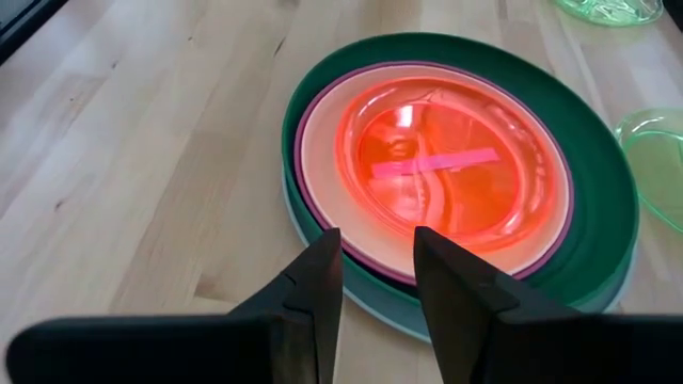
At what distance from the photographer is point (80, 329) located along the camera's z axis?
0.117 ft

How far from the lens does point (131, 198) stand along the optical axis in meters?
0.240

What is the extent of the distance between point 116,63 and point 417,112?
271mm

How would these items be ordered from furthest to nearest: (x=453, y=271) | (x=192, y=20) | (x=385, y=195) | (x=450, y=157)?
1. (x=192, y=20)
2. (x=450, y=157)
3. (x=385, y=195)
4. (x=453, y=271)

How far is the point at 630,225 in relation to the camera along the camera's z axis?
219 millimetres

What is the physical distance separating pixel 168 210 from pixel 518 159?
0.251m

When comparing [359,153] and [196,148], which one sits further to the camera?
[196,148]

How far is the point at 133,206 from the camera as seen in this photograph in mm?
237

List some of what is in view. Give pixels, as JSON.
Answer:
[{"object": "small see-through pink-red plastic plate", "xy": [448, 177]}]

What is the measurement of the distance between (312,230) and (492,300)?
0.159 m

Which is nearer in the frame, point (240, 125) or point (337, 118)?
point (337, 118)

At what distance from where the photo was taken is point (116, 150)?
0.853 feet

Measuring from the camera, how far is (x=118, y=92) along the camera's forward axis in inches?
11.49

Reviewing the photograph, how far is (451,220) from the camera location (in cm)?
22.5

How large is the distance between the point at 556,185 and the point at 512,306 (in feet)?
0.684

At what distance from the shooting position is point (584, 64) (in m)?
0.375

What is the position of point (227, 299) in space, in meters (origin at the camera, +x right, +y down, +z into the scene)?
(-0.069, 0.064, 0.210)

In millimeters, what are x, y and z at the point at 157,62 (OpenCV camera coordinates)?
(-169, -120, 315)
